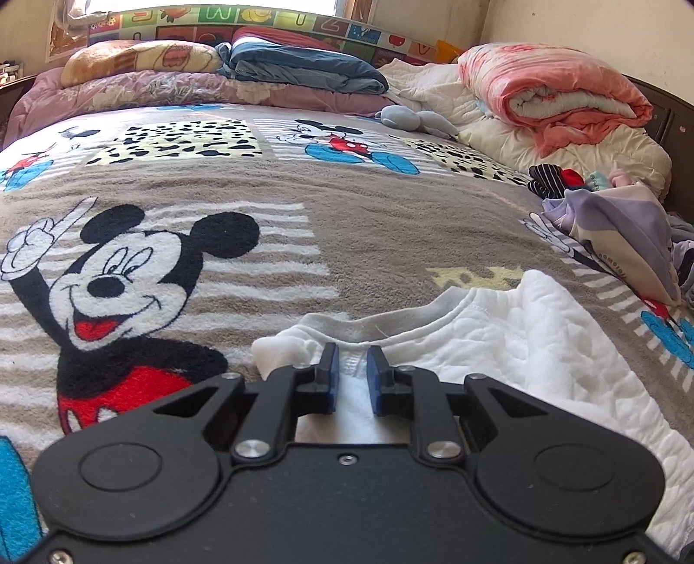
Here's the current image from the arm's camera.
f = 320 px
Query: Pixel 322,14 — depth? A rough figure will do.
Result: From the lens, pixel 322,14 is about 1.10 m away.
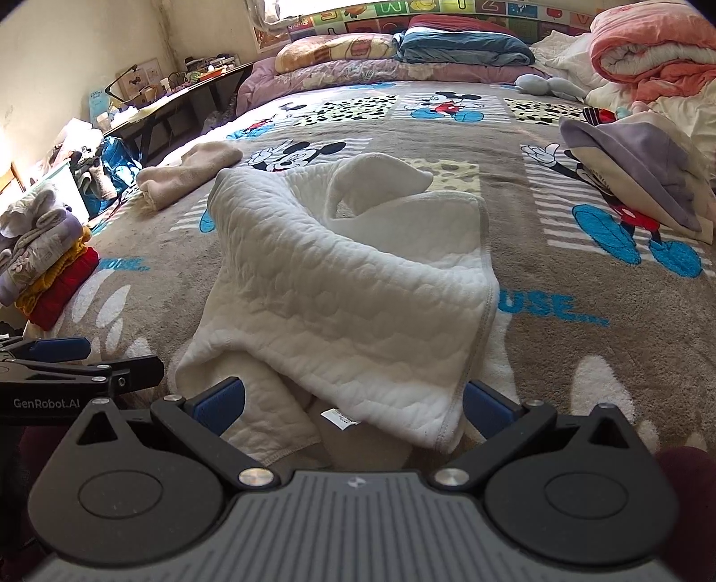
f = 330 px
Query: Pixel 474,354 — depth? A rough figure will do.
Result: From the lens, pixel 474,354 is about 0.23 m away.
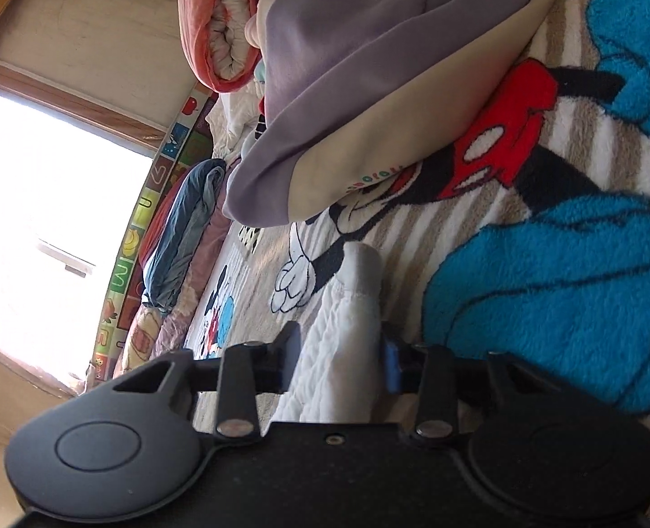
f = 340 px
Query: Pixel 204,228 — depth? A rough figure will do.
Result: From the lens, pixel 204,228 is about 1.09 m away.
